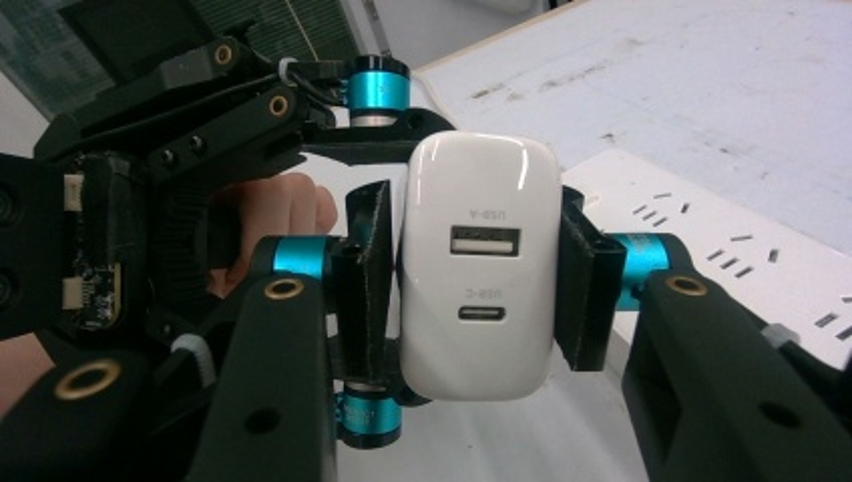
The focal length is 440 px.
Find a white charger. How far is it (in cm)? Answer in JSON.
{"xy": [483, 205], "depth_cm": 9.5}
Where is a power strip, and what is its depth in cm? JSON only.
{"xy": [784, 276], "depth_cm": 16.1}
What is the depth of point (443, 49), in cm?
175.7
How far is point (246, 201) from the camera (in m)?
0.160
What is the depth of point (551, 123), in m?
0.358
